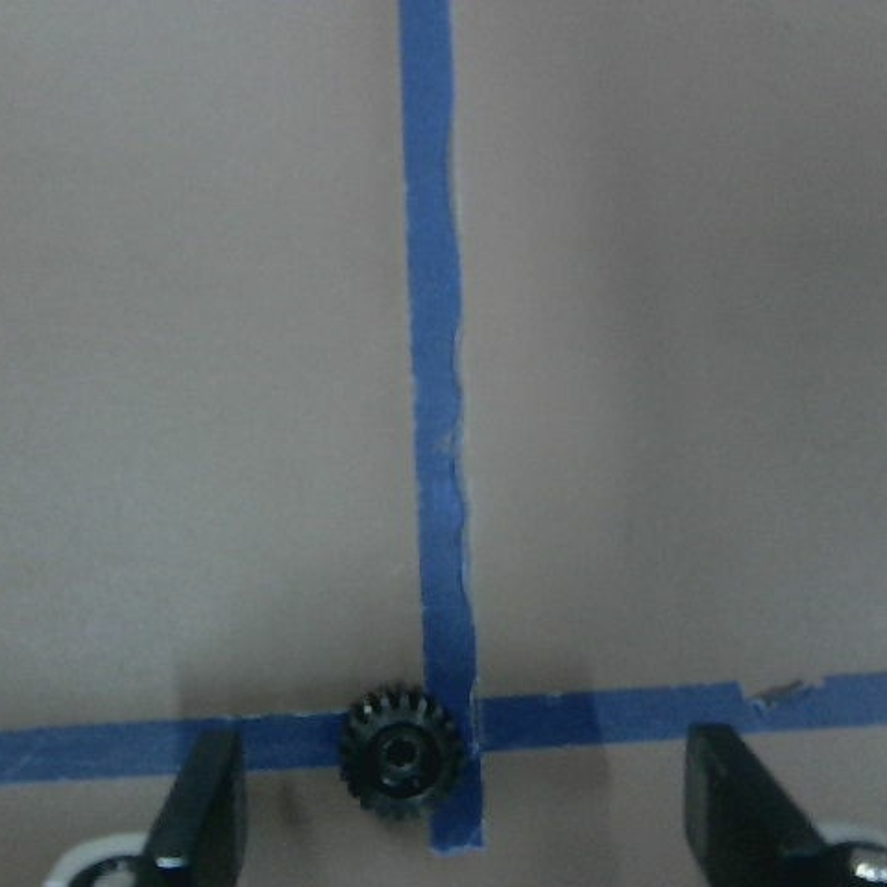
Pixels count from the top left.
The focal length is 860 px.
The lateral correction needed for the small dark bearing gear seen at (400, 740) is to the left.
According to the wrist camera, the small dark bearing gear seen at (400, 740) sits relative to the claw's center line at 0.6cm up.
